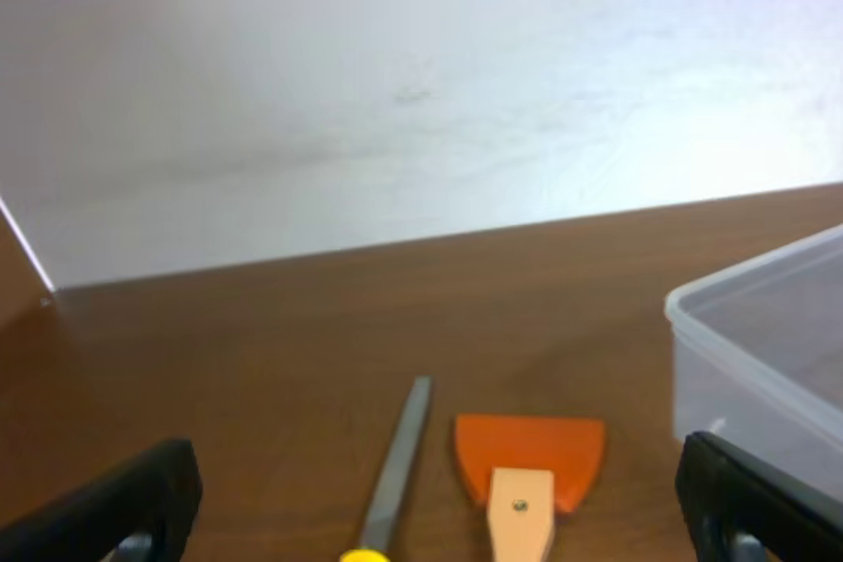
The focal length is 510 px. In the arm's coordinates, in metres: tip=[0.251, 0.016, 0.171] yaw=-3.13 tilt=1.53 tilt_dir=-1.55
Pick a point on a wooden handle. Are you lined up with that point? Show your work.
Wooden handle: pixel (522, 497)
Where the gripper would land, going straight down: below the image
Error right in the image: about 0.021 m
Error up in the image: about 0.121 m
Image right, in the arm's axes = (cos(yaw), sin(yaw)) = (cos(-3.13), sin(-3.13)) = (-1.000, -0.012)
Image up, in the arm's axes = (-sin(yaw), cos(yaw)) = (0.012, -1.000)
Move = error right * image right + error up * image up = 0.021 * (-1.000, -0.012) + 0.121 * (0.012, -1.000) = (-0.020, -0.121) m
New position = tip + move = (0.251, 0.016) + (-0.020, -0.121) = (0.231, -0.105) m
Distance to move = sqrt((-0.020)^2 + (-0.121)^2) = 0.123 m
Lined up (within 0.02 m)? 0.123 >= 0.02, so no
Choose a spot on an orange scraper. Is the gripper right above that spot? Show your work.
Orange scraper: pixel (528, 458)
Where the gripper would land, going straight down: below the image
Error right in the image: about 0.029 m
Error up in the image: about 0.154 m
Image right, in the arm's axes = (cos(yaw), sin(yaw)) = (cos(-3.13), sin(-3.13)) = (-1.000, -0.012)
Image up, in the arm's axes = (-sin(yaw), cos(yaw)) = (0.012, -1.000)
Move = error right * image right + error up * image up = 0.029 * (-1.000, -0.012) + 0.154 * (0.012, -1.000) = (-0.027, -0.154) m
New position = tip + move = (0.251, 0.016) + (-0.027, -0.154) = (0.224, -0.138) m
Distance to move = sqrt((-0.027)^2 + (-0.154)^2) = 0.156 m
Lined up (within 0.02 m)? 0.156 >= 0.02, so no
